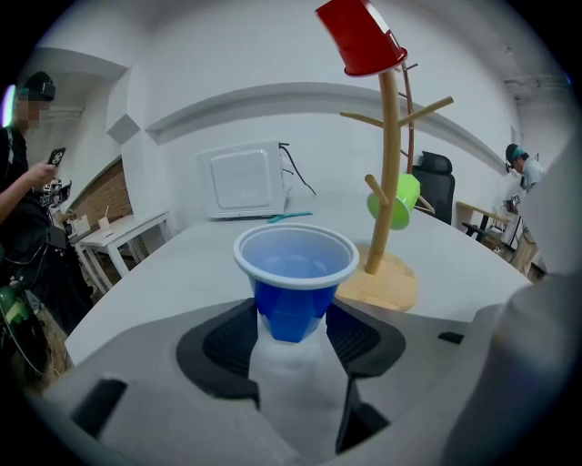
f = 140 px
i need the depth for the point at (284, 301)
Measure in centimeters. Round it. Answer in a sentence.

The distance between the lens and the point at (284, 301) is 6 cm.

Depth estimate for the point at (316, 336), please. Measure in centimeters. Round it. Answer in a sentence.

From the viewpoint of this photo, the point at (316, 336) is 13 cm away.

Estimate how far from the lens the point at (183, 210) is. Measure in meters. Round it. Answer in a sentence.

The point at (183, 210) is at a depth of 1.07 m.

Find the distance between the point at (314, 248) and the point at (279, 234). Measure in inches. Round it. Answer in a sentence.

Between the point at (314, 248) and the point at (279, 234), the distance is 1 in.

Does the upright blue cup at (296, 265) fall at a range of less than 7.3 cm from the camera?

no

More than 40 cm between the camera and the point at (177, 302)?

no

